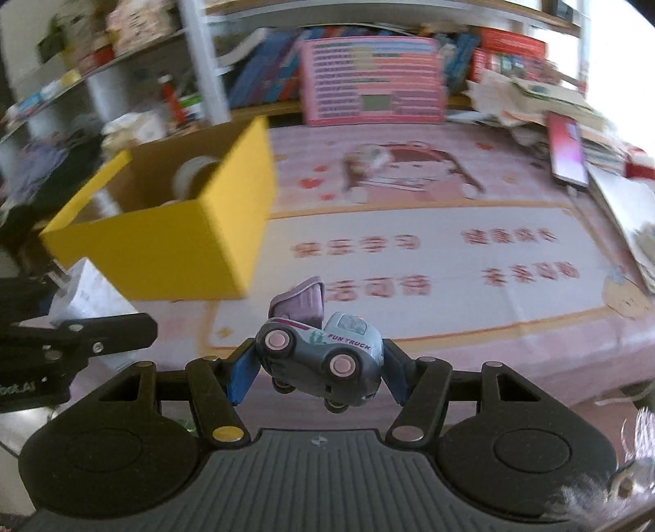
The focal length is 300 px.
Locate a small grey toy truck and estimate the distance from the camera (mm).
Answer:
[323, 354], 113 mm

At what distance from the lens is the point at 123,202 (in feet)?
1.315

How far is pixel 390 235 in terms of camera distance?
0.343m

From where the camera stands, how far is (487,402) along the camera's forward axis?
64 millimetres

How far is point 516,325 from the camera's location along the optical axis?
23.7 cm

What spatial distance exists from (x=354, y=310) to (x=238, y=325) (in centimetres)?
10.9

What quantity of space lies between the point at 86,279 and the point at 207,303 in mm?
176

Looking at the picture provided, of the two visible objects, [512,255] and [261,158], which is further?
[261,158]

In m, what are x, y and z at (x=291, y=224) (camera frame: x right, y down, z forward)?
(-0.031, -0.059, 0.377)

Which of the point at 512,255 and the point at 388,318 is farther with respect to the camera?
the point at 512,255

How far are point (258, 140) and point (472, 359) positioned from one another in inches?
13.32

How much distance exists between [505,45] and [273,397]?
91.5cm

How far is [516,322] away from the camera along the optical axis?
0.239 metres

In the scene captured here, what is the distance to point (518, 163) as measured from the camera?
1.473 feet

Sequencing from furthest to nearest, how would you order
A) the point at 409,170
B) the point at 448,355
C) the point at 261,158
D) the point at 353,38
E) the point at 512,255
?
the point at 353,38 > the point at 409,170 > the point at 261,158 > the point at 512,255 > the point at 448,355

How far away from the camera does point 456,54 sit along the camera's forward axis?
553 mm

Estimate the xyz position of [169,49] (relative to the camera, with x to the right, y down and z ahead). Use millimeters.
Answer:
(-489, -740, 730)

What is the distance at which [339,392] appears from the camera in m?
0.114
